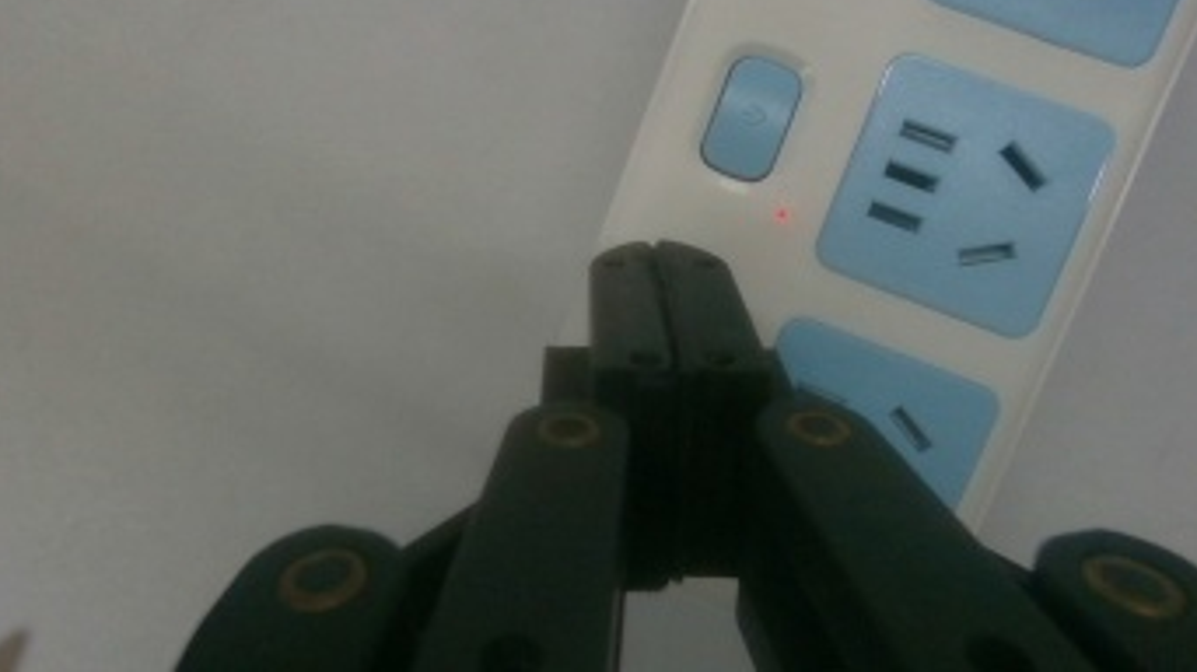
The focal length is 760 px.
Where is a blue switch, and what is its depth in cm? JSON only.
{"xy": [757, 99], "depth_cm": 11.6}
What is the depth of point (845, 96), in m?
0.11
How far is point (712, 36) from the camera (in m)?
0.12
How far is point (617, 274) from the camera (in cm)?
9.6
